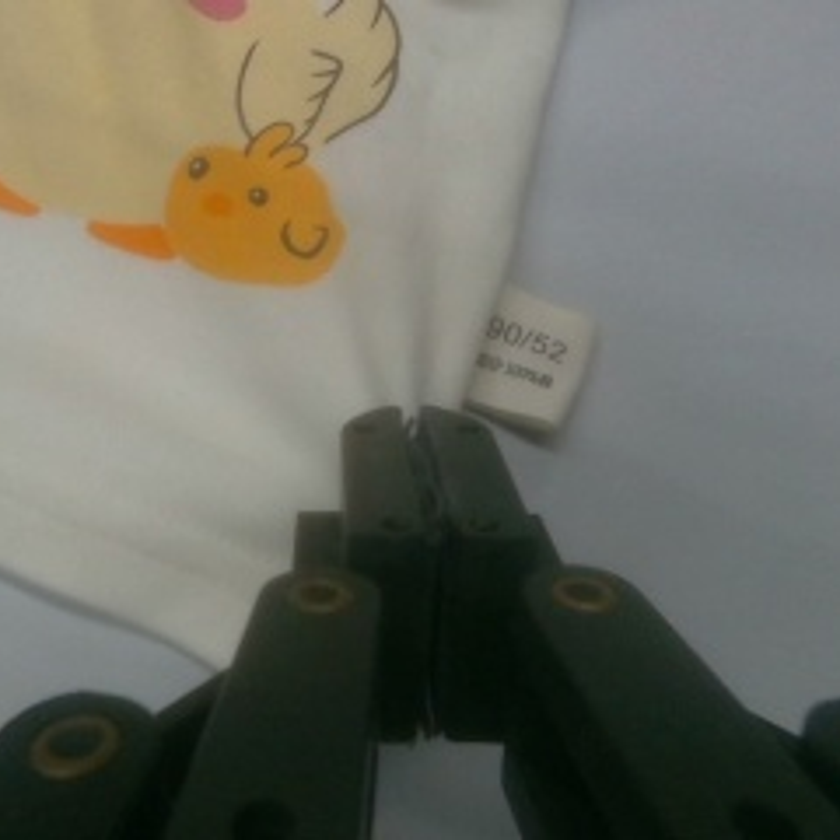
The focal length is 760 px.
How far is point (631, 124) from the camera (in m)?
0.155
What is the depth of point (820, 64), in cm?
15.6
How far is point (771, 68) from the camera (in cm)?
15.6
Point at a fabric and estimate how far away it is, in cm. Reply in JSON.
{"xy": [36, 421], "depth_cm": 12.7}
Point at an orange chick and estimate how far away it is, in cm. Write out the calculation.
Location: (250, 215)
Opposite edges: (168, 243), (328, 192)
Size in pixels = √((328 - 168)² + (243 - 192)²) = 168 px
True size ≈ 3.1 cm
Depth = focal length × true size / size in pixels = 760 × 3.1 / 168 = 14.0 cm
